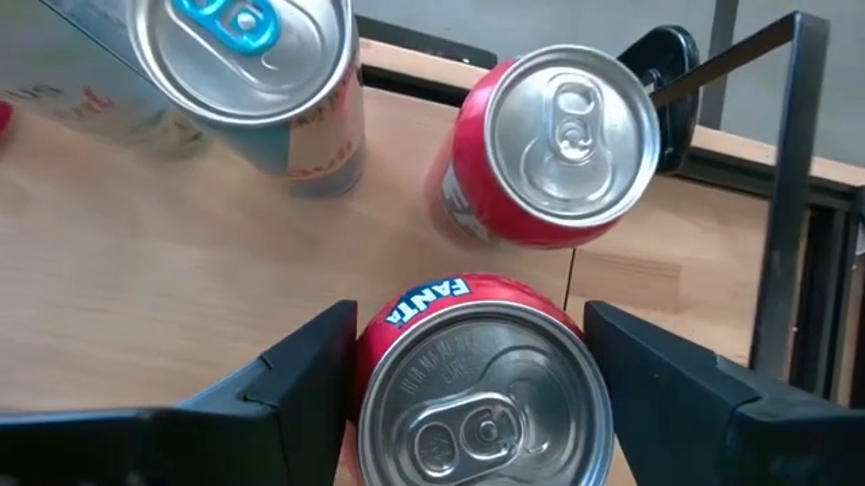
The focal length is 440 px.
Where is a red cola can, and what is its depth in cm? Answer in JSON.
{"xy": [542, 170], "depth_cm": 13.2}
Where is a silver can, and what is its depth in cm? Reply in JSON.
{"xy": [250, 60], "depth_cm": 10.9}
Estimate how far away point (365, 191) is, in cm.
24.6
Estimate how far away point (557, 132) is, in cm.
13.3
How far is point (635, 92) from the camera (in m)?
0.14
